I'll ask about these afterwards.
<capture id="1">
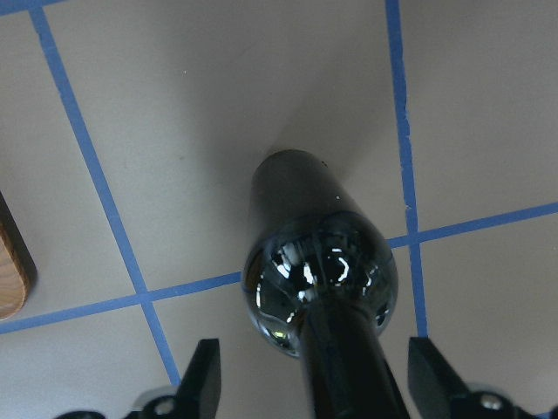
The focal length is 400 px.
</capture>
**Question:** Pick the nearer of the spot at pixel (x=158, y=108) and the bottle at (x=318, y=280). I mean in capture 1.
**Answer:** the bottle at (x=318, y=280)

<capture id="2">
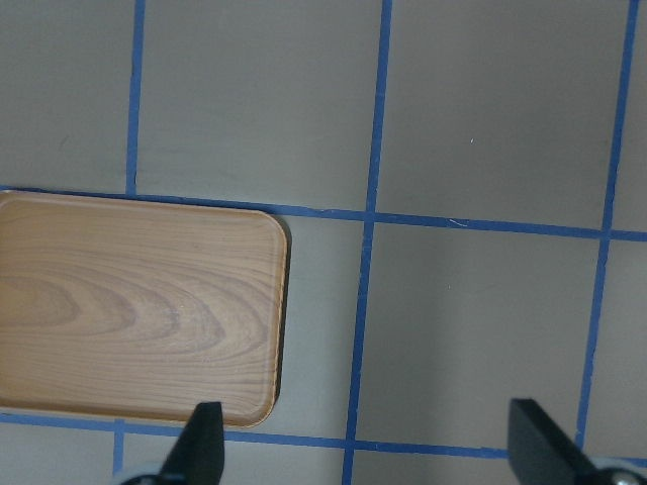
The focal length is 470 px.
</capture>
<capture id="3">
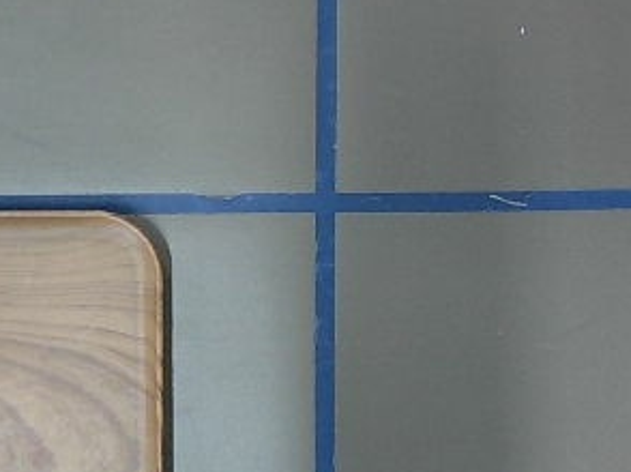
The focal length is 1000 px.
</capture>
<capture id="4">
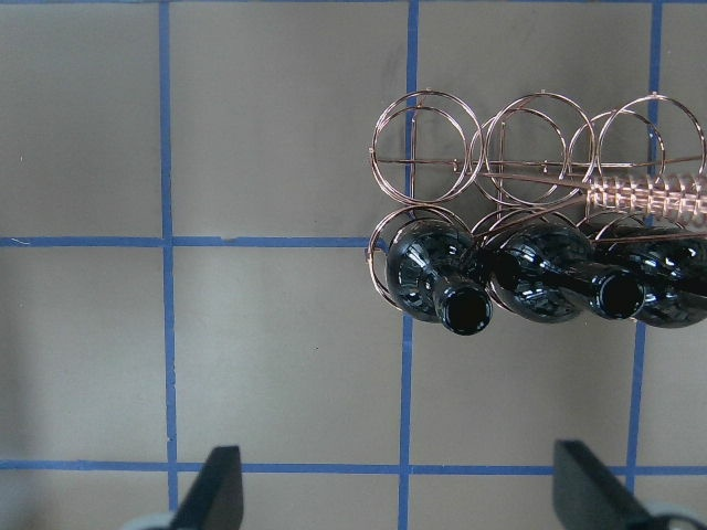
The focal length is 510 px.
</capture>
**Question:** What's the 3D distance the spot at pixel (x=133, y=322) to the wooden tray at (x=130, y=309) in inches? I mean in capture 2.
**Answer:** 0.6 inches

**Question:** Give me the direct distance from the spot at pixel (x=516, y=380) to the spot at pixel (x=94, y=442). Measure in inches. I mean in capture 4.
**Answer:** 17.6 inches

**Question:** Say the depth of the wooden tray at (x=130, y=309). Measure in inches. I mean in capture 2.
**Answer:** 19.0 inches

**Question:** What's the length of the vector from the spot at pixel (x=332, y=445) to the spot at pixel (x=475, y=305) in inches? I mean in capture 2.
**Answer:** 8.3 inches

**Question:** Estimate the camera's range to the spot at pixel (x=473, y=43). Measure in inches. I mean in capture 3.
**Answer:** 19.7 inches

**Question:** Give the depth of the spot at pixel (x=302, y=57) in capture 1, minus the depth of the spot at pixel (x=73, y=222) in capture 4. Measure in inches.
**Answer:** -8.9 inches

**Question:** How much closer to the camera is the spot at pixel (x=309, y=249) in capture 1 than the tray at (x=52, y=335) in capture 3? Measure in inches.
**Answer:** 12.9 inches

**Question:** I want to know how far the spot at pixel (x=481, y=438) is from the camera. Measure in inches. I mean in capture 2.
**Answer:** 19.5 inches

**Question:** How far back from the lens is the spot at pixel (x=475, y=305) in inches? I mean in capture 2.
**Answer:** 19.1 inches

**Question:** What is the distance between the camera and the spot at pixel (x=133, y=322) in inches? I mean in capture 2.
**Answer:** 19.1 inches

